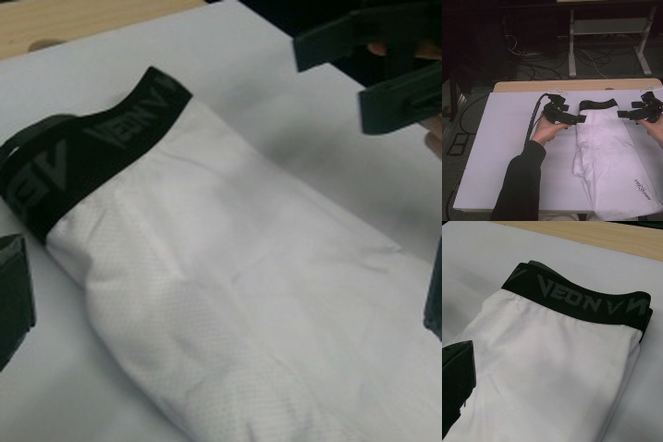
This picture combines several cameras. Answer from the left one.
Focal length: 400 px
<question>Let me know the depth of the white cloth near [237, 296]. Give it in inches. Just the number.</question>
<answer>8.8</answer>
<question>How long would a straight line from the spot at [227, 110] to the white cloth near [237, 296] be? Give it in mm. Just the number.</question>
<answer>173</answer>
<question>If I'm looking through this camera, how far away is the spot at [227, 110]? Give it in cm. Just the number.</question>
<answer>33.4</answer>
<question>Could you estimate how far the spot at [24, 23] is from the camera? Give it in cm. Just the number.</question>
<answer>35.0</answer>
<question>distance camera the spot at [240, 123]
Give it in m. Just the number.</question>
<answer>0.329</answer>
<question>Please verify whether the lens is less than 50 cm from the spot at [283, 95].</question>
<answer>Yep</answer>
